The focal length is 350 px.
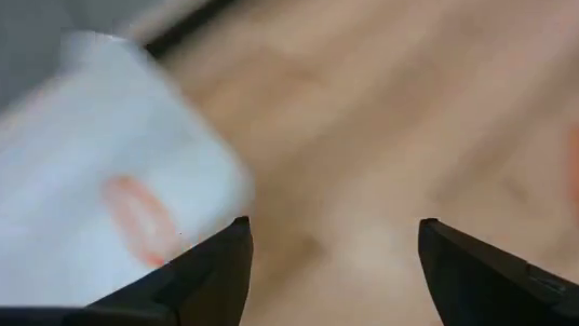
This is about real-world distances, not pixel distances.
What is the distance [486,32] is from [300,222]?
24.1 cm

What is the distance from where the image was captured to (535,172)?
0.296m

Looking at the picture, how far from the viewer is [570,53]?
313 mm

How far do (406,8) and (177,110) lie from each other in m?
0.221

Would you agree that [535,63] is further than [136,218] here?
Yes

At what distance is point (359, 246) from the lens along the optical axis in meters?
0.283

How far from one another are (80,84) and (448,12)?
324 millimetres

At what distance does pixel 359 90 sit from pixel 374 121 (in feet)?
0.099

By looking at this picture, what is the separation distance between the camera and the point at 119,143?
287 millimetres

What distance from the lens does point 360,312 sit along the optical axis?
0.275 m

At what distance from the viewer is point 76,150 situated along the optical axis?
0.284 m

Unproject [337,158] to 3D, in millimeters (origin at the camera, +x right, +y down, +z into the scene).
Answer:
(40, -4, 292)

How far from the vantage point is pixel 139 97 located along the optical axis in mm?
293

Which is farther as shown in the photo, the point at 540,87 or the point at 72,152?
the point at 540,87

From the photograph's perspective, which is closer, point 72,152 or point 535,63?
point 72,152

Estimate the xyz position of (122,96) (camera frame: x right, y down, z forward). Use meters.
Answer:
(-0.136, -0.054, 0.292)

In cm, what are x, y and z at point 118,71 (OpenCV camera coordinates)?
(-14.0, -7.5, 29.5)

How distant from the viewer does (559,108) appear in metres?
0.305

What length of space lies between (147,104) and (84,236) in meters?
0.115

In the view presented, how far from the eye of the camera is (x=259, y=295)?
0.903ft

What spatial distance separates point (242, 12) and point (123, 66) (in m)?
0.109
